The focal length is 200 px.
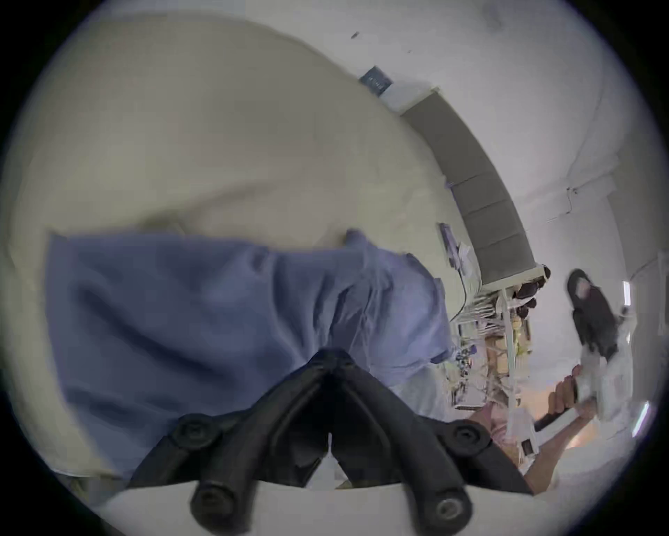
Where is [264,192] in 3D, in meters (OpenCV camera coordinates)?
(-0.068, -0.074, 0.174)

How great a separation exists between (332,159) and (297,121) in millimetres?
85

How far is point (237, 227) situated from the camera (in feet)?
0.48

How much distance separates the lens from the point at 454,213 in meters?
0.75

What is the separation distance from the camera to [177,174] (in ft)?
0.38

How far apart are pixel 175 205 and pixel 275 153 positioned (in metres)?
0.13

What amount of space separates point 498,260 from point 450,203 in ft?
1.10

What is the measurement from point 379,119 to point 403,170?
28.8 centimetres

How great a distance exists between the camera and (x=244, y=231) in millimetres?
151

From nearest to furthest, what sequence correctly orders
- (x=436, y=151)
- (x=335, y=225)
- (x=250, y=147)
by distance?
(x=250, y=147), (x=335, y=225), (x=436, y=151)

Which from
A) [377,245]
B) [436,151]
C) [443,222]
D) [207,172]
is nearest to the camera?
[207,172]

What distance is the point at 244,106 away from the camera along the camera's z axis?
184 mm

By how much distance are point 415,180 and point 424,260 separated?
297mm

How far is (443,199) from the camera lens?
71.9cm

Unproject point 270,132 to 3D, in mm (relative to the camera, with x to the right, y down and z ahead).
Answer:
(-81, -171, 202)

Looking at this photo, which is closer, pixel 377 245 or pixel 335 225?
pixel 335 225

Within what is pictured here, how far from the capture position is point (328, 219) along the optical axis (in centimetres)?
22.8

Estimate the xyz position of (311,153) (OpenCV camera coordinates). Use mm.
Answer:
(-33, -161, 244)

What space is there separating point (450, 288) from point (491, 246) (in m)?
0.45

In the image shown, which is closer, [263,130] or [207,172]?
[207,172]

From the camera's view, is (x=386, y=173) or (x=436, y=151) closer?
(x=386, y=173)

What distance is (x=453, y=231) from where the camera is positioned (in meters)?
0.66

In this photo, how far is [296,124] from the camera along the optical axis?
24.4cm
